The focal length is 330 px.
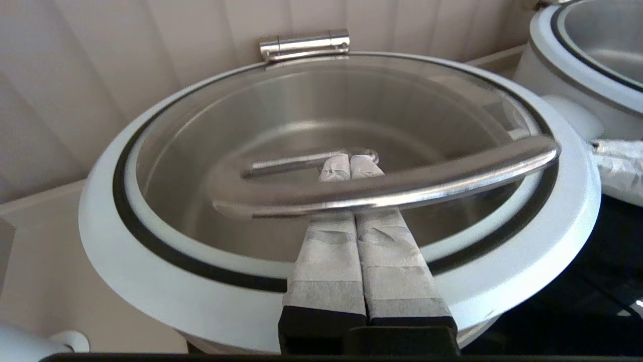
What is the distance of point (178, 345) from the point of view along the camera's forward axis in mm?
291

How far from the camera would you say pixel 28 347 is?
0.253 m

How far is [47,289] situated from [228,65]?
0.320 meters

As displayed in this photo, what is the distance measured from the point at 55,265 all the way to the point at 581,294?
558 millimetres

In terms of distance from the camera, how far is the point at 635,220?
0.382m

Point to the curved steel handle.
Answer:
(427, 183)

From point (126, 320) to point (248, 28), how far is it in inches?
13.77

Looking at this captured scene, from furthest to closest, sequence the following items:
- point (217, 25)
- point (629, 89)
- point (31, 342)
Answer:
1. point (217, 25)
2. point (629, 89)
3. point (31, 342)

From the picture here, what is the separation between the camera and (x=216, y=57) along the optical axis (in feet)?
1.348

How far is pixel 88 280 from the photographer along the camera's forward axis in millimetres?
337

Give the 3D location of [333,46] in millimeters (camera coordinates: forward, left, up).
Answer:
(401, -17, 172)

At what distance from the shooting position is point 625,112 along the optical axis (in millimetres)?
313

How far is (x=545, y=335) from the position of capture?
1.005 ft

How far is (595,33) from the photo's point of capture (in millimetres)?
475

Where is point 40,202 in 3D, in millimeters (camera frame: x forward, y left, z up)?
(386, 330, -19)

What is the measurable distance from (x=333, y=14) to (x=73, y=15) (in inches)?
11.57

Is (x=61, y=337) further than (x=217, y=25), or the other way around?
(x=217, y=25)

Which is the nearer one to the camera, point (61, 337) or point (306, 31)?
point (61, 337)
